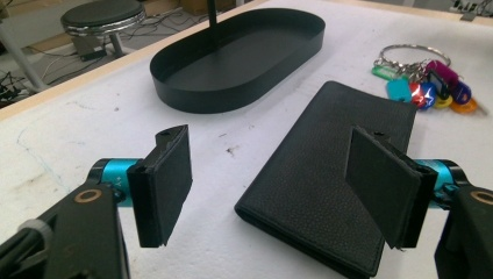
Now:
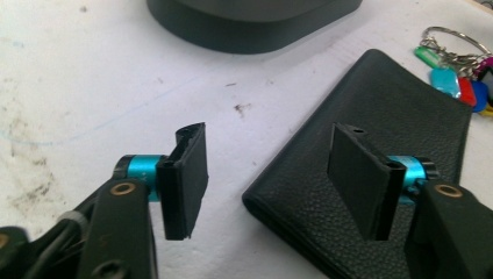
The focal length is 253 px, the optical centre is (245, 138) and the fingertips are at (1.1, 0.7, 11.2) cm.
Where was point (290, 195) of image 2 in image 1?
[276, 201]
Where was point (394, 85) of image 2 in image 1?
[350, 104]
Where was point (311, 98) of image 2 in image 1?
[285, 130]
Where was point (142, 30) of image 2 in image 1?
[156, 113]
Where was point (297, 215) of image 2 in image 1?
[287, 218]
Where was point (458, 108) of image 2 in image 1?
[404, 109]
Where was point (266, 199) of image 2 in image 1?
[255, 207]
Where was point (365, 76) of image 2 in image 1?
[325, 101]
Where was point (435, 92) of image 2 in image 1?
[384, 101]
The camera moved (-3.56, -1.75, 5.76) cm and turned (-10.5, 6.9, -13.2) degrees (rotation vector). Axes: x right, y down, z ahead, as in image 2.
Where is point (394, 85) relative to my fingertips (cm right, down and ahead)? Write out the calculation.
Match in image 1: (350, 104)
Lens distortion: small
Without the rotation = (350, 104) rotated by (10.5, -6.9, 13.2) degrees = (329, 80)
Disparity in x = 329 - 394 = -65 px
Pixels from centre = 329 - 245 = 84 px
Depth = (focal length · move right - pixels from centre · move ahead) / disparity = (253 · (-3.56) - 84 · 5.76) / (-65) = (-900.68 - 483.84) / (-65) = -1384.52 / (-65) = 21.3 cm
Right of the camera ≈ 12.8 cm
Down from the camera ≈ -4.5 cm
From the fingertips = (right, down, depth) - fingertips = (12.8, -4.5, 21.3) - (1.1, 0.7, 11.2) = (11.7, -5.2, 10.1) cm
Is that point where the fingertips would close? no
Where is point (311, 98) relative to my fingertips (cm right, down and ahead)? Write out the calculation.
Match in image 1: (285, 130)
Lens distortion: small
Without the rotation = (285, 130) rotated by (10.5, -6.9, 13.2) degrees = (261, 90)
Disparity in x = 261 - 311 = -50 px
Pixels from centre = 261 - 245 = 16 px
Depth = (focal length · move right - pixels from centre · move ahead) / disparity = (253 · (-3.56) - 16 · 5.76) / (-50) = (-900.68 - 92.16) / (-50) = -992.84 / (-50) = 19.9 cm
Right of the camera = (x - centre x) · depth / focal length = (311 - 245) · 19.9 / 253 = 5.2 cm
Down from the camera = (y - centre y) · depth / focal length = (98 - 138) · 19.9 / 253 = -3.1 cm
From the fingertips = (right, down, depth) - fingertips = (5.2, -3.1, 19.9) - (1.1, 0.7, 11.2) = (4.1, -3.8, 8.7) cm
Is that point where the fingertips would close? no
